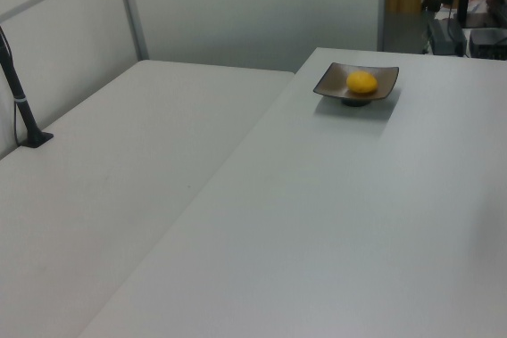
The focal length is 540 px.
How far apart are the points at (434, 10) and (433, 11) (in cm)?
0.2
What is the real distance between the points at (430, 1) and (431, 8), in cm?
1.3
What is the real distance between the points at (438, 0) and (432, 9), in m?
0.019
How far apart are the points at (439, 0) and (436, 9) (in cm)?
1.6
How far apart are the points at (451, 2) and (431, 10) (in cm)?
9.3
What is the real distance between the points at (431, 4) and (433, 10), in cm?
1.3
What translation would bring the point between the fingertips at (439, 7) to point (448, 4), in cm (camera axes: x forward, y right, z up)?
3.1, 2.6, 1.8
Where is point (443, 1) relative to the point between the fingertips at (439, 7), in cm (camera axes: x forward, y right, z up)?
3.4, 1.7, 2.4
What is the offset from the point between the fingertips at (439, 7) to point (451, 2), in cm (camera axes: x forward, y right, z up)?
2.7, 3.0, 2.0
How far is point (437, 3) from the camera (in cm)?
97.4
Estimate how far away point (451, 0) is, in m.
1.050
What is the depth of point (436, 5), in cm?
97.5
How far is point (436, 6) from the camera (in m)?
0.973
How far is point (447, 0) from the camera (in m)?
1.054
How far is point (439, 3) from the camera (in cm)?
97.4
